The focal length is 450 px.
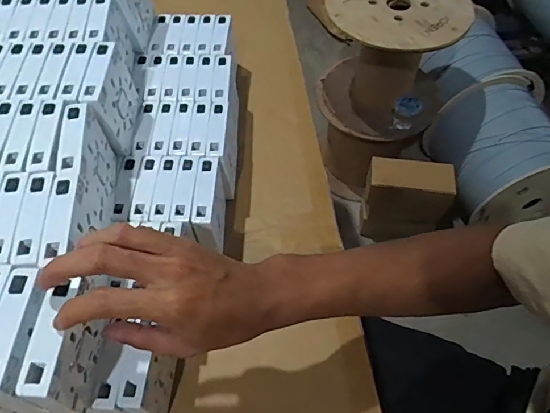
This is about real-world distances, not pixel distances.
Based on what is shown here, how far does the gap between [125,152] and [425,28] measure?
785mm

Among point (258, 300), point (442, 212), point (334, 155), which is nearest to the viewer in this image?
point (258, 300)

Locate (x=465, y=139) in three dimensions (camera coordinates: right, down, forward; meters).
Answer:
(0.592, -0.209, 1.395)

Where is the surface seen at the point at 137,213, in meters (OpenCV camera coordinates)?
(-0.140, 0.007, 0.462)

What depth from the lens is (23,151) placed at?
397 millimetres

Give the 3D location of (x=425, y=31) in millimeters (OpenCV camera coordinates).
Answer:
(332, -385, 990)

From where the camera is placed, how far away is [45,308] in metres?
0.311

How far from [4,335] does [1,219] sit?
0.098 meters

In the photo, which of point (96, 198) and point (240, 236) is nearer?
point (96, 198)

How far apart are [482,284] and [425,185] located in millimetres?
786

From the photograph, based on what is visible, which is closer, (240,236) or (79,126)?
(79,126)

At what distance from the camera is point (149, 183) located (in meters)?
0.482

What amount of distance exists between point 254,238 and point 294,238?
0.047 meters

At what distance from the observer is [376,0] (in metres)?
1.065

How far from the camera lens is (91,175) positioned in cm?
41.4

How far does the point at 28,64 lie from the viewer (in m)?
0.459

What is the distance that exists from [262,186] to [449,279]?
0.271 meters

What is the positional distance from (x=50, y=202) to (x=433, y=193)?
96.5 centimetres

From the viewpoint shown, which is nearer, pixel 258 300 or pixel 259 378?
pixel 258 300

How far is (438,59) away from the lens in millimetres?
1343

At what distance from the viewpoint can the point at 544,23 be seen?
166.9 cm

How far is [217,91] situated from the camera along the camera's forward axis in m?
0.555

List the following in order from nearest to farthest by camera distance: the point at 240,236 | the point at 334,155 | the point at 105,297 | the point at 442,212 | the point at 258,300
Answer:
1. the point at 105,297
2. the point at 258,300
3. the point at 240,236
4. the point at 442,212
5. the point at 334,155
